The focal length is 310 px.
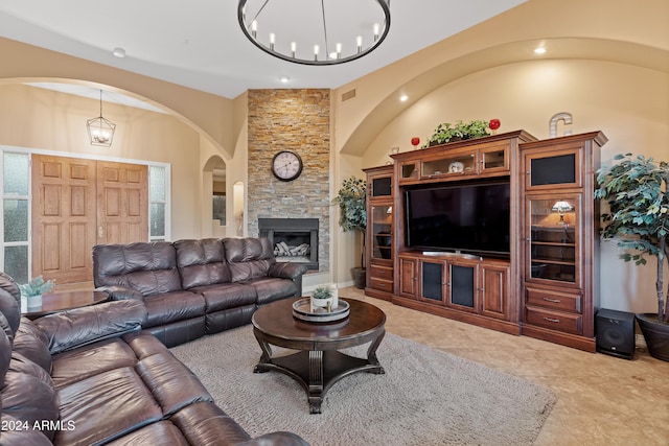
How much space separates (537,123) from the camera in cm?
376

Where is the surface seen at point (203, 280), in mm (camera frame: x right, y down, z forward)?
(-1562, 684, 3719)

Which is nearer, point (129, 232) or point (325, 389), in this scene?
point (325, 389)

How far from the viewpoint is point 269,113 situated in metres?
5.54

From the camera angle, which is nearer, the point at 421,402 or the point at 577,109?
the point at 421,402

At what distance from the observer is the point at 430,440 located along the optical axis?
1794mm

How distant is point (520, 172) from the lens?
345 cm

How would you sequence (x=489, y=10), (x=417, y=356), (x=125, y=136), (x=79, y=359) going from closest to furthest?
(x=79, y=359)
(x=417, y=356)
(x=489, y=10)
(x=125, y=136)

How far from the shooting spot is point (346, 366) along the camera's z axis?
241 centimetres

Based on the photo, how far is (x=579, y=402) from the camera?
217cm

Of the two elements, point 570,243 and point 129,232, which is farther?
point 129,232

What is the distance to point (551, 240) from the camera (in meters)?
3.31

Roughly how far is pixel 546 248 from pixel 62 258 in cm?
740

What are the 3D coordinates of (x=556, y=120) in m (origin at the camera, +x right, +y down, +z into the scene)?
(2.53, -1.17, 3.56)

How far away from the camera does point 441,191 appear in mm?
4219

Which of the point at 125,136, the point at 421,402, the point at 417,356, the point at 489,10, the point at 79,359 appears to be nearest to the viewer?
the point at 79,359

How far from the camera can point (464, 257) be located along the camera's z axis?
3.92 metres

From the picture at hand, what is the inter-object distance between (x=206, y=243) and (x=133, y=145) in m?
3.66

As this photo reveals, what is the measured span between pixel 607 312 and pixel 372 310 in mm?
2364

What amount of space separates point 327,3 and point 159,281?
348 centimetres

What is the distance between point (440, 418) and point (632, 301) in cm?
268

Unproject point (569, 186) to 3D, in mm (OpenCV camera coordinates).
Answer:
(2335, -364, 3107)

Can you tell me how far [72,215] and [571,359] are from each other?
7.51 meters
